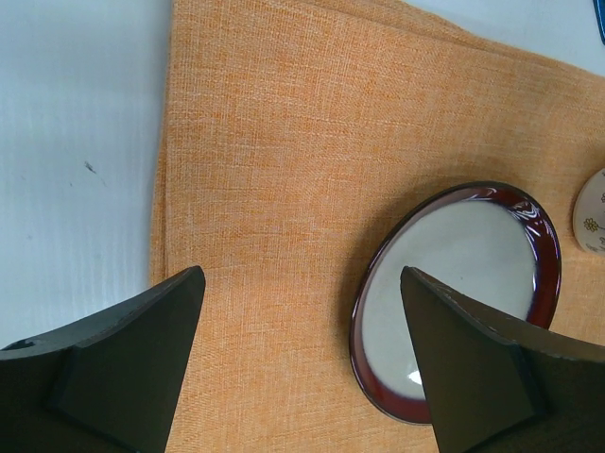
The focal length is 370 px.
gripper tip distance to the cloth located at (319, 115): 116 mm.
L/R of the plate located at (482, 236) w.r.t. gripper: Right.
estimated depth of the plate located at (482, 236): 293 mm.
